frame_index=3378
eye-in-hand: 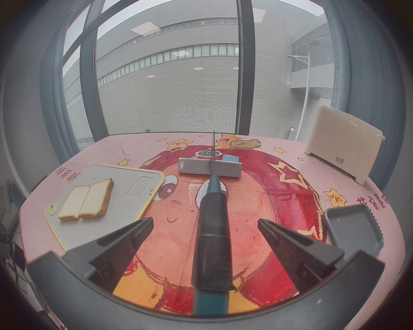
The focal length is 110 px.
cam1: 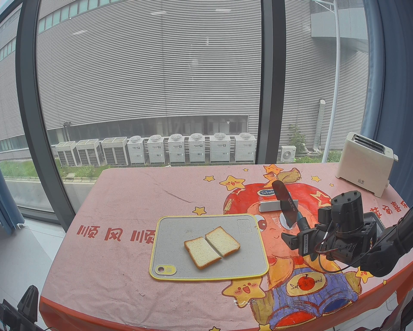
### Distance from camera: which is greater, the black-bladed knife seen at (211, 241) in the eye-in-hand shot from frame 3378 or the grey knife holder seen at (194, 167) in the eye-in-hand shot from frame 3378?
The grey knife holder

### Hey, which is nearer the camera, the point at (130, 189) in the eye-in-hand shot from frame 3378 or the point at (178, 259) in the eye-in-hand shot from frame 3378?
The point at (178, 259) in the eye-in-hand shot from frame 3378

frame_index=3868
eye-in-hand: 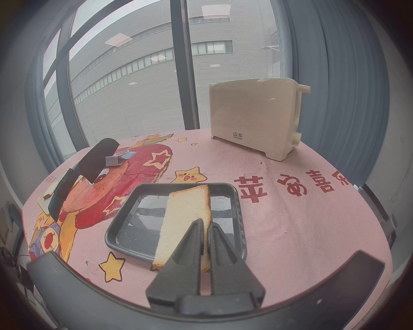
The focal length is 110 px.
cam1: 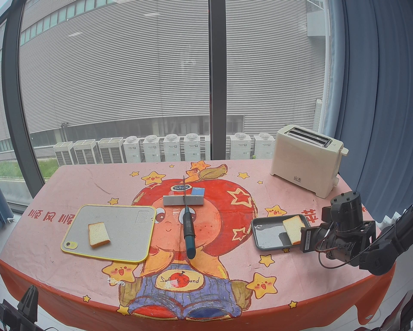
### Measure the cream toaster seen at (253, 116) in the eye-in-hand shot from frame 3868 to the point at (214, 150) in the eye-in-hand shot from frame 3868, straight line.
0.122 metres

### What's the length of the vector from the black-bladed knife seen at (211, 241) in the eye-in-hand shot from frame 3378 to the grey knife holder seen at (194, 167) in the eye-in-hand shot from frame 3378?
0.155 metres

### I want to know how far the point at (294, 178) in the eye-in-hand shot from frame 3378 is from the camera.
0.192 metres

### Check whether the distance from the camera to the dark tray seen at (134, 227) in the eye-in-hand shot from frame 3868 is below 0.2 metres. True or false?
True

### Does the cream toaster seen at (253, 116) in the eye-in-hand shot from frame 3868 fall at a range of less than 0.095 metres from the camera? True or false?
False

